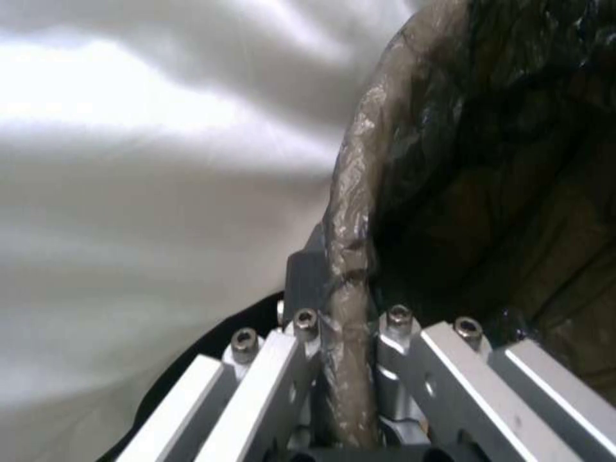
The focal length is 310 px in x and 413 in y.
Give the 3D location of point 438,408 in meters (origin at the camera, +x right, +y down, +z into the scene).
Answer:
(0.035, 0.034, 0.082)

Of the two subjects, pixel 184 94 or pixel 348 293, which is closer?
pixel 348 293

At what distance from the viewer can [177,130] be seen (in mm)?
151

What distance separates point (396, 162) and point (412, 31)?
38 mm

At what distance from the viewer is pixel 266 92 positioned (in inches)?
6.88

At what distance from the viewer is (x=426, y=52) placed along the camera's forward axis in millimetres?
121

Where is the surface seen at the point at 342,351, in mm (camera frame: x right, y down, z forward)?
(11, 28, 99)

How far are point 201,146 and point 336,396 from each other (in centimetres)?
11.2

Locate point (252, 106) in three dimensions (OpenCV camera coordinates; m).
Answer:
(-0.030, -0.053, 0.173)

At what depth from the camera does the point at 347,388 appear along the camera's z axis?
95 millimetres

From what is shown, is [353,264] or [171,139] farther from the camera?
[171,139]

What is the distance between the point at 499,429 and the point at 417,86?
0.312 feet

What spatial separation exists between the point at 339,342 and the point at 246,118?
111 millimetres

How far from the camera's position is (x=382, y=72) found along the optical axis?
0.390ft

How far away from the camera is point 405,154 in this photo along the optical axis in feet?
0.43

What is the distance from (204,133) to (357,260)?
0.10 meters

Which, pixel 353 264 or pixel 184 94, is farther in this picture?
pixel 184 94

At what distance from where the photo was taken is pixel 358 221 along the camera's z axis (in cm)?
11.0

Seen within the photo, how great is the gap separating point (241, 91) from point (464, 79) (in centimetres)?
10.9

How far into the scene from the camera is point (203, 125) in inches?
6.21

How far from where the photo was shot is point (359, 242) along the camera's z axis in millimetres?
108
